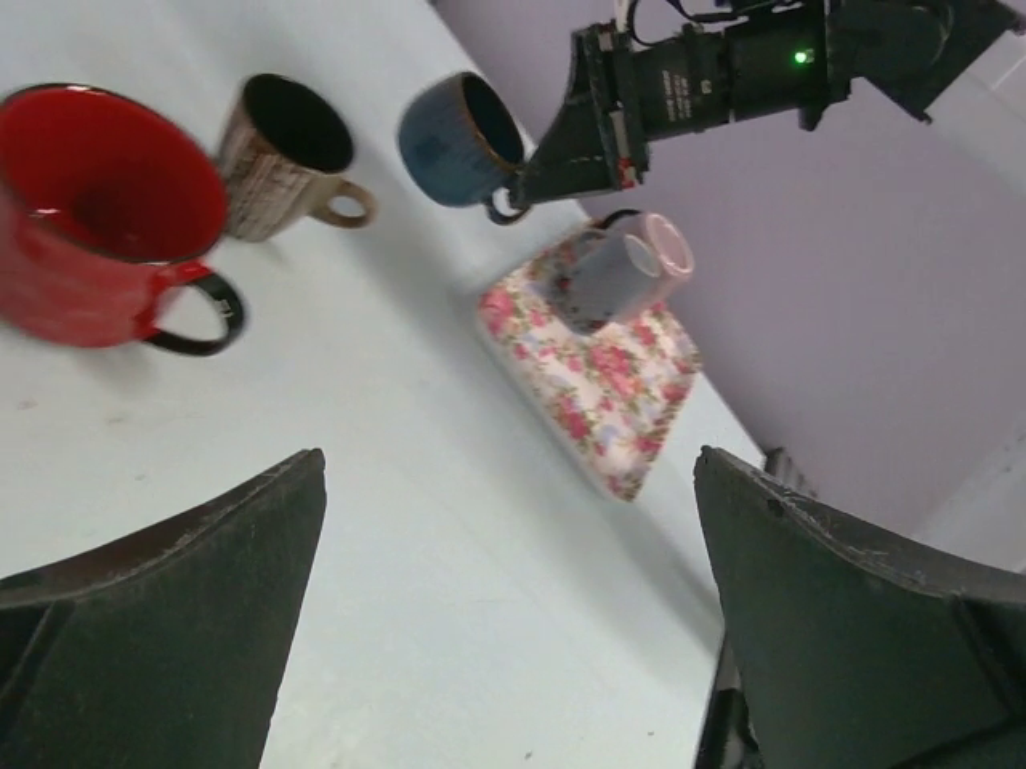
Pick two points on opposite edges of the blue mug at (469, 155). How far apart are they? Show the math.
Actual size ≈ 8.0 cm
Edges: (421, 188), (516, 125)
Size in pixels = √((516 - 421)² + (188 - 125)²) = 114 px
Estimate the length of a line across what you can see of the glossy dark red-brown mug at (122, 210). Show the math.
Actual size ≈ 10.9 cm
Edges: (122, 96), (122, 342)
Size in pixels = 342 - 96 = 246 px
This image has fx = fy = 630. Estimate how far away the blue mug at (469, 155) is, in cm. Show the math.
Depth = focal length × actual size / size in pixels = 630 × 8.0 / 114 = 44.2 cm
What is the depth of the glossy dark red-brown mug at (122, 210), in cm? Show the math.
Depth = focal length × actual size / size in pixels = 630 × 10.9 / 246 = 27.9 cm
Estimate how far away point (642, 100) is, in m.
0.380
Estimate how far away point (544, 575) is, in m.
0.440
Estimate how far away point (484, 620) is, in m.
0.390
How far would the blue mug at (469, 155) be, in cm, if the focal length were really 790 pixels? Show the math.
Depth = focal length × actual size / size in pixels = 790 × 8.0 / 114 = 55.4 cm
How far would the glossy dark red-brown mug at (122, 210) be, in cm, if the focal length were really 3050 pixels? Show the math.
Depth = focal length × actual size / size in pixels = 3050 × 10.9 / 246 = 135.1 cm
